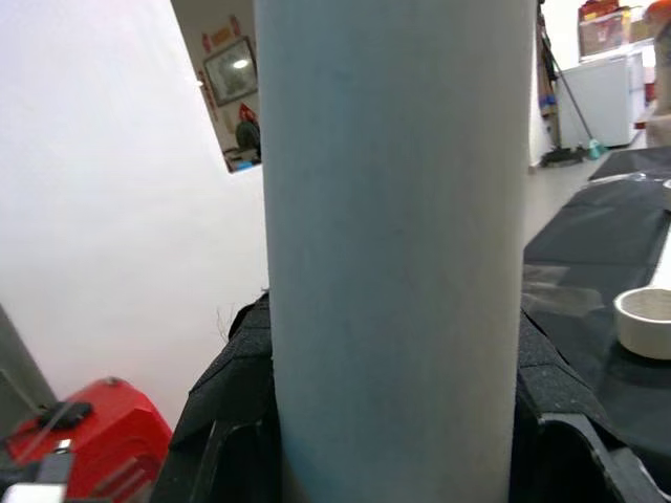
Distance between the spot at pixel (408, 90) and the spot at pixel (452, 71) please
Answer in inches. Looks like 0.3 inches.
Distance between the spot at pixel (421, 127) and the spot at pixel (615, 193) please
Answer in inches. Looks like 40.3 inches.
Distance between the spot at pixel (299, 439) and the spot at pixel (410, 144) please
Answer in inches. Looks like 1.9 inches.
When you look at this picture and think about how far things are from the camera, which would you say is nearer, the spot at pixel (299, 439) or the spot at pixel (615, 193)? The spot at pixel (299, 439), I think.
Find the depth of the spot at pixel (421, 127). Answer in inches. Roughly 2.7 inches from the viewpoint.
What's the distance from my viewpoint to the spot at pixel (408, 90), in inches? 2.6 inches, roughly.
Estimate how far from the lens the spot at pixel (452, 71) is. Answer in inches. The depth is 2.7 inches.
